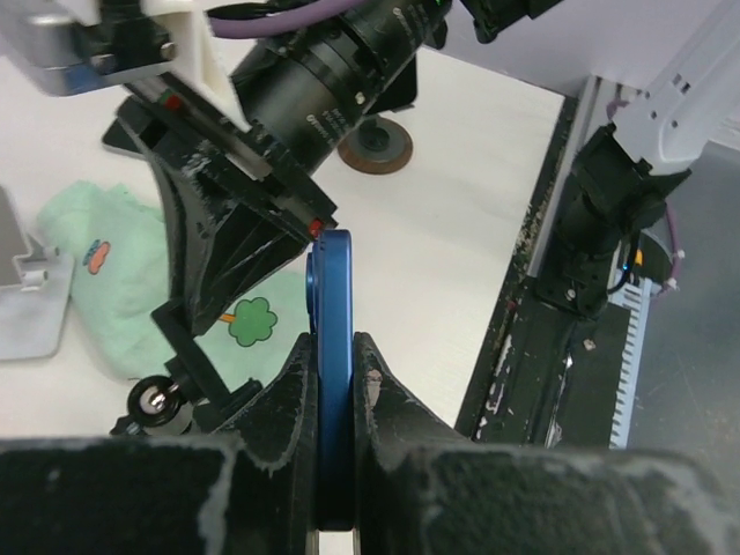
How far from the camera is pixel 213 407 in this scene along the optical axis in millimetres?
239

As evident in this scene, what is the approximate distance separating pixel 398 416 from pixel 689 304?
574 millimetres

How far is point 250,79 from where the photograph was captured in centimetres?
20.6

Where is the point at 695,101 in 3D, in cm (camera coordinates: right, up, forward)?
(24.5, 13.3, 38.8)

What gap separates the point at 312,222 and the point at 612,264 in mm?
435

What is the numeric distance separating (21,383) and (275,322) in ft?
0.756

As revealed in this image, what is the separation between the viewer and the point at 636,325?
1.734 feet

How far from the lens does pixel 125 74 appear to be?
0.143 m

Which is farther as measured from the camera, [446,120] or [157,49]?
[446,120]

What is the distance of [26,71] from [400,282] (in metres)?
0.413

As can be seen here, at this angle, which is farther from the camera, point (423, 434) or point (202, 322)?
point (202, 322)

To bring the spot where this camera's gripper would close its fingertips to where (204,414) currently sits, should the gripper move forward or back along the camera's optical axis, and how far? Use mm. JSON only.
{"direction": "forward", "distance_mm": 89}

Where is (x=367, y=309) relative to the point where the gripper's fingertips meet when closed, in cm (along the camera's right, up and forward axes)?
(0.6, -1.3, 35.4)

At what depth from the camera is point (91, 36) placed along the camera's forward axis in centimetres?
13.1

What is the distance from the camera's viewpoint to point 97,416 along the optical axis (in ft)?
1.368

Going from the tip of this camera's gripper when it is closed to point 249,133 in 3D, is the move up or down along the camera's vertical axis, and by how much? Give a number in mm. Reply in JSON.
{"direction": "up", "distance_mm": 73}

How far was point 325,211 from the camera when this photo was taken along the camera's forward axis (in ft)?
0.760

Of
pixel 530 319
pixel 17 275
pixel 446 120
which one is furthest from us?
pixel 446 120

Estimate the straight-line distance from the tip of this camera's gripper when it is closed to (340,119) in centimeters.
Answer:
11.1

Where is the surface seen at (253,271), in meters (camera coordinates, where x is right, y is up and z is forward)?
(-0.062, 0.003, 0.261)

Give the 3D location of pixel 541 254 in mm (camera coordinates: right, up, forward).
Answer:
(188, 25, 558)

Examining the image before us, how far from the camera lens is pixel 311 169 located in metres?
0.220

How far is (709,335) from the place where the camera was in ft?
1.747

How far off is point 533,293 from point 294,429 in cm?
49.2

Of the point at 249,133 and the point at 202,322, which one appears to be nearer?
the point at 249,133

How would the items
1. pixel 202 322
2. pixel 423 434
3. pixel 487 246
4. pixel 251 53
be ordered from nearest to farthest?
pixel 423 434 < pixel 251 53 < pixel 202 322 < pixel 487 246

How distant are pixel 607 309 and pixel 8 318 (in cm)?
59.0
